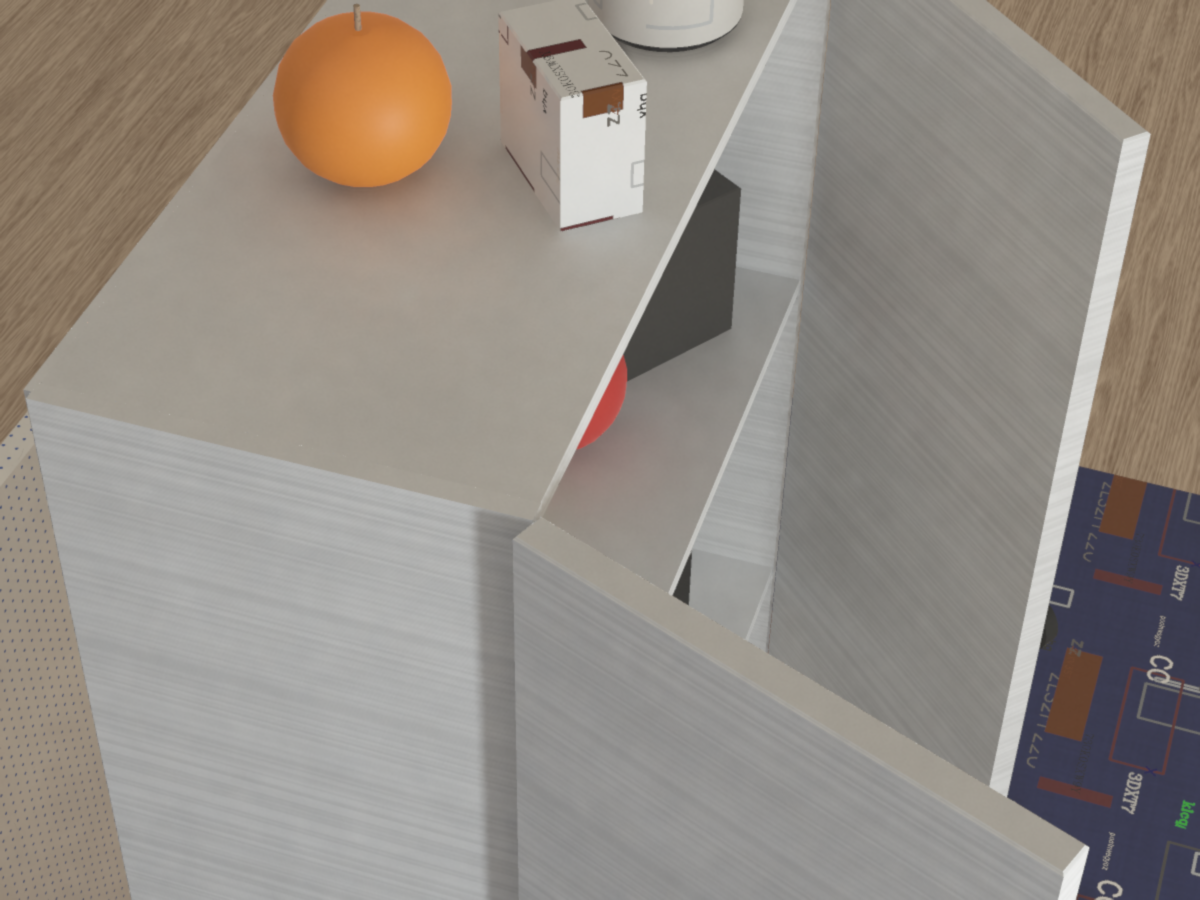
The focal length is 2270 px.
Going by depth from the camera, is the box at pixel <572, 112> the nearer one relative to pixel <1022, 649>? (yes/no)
yes
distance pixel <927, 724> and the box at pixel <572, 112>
About 52.1 cm.
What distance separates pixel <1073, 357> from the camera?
98.9 cm, roughly.
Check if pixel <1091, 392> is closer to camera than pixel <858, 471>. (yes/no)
yes
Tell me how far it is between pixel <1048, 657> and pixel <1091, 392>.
61.1 cm
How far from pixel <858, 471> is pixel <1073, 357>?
Approximately 23.2 cm.
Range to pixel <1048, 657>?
Approximately 158.6 cm.
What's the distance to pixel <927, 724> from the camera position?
122.7 cm from the camera.
